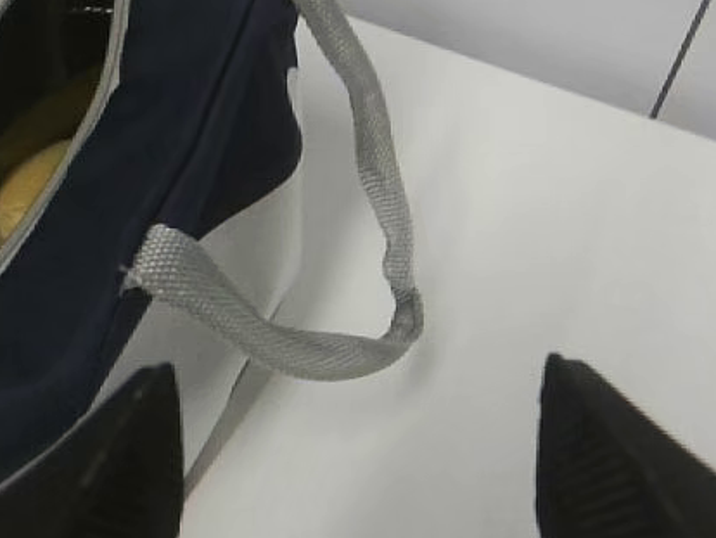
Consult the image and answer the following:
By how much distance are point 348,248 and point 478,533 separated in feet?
0.520

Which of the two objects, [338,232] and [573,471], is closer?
[573,471]

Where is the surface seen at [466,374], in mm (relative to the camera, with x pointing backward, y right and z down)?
(-411, 52, 51)

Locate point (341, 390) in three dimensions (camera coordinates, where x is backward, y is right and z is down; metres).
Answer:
(-0.405, -0.008, 0.057)

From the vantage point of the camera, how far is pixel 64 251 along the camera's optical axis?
0.748 ft

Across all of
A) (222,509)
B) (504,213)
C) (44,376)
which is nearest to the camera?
(44,376)

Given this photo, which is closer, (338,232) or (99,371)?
(99,371)

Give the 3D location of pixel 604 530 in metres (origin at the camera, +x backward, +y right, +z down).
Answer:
(-0.095, 0.027, 0.029)

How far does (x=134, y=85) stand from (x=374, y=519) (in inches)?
8.54

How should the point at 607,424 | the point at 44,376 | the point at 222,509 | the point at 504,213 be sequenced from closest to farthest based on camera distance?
the point at 607,424
the point at 44,376
the point at 222,509
the point at 504,213

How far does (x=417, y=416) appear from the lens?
0.399 metres

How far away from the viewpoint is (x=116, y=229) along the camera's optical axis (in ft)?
0.756

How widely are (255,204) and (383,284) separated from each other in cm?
15.2

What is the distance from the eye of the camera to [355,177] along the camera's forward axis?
0.475 m

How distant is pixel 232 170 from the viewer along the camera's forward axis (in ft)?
0.877

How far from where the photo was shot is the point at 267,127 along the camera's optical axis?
0.282 meters

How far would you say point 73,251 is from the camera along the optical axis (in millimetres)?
228

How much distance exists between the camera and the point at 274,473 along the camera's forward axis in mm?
382

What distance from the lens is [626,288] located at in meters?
0.439

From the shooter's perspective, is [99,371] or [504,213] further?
[504,213]

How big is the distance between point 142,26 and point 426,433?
22.5cm

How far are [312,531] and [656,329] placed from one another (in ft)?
0.644

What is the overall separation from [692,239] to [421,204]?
0.147m
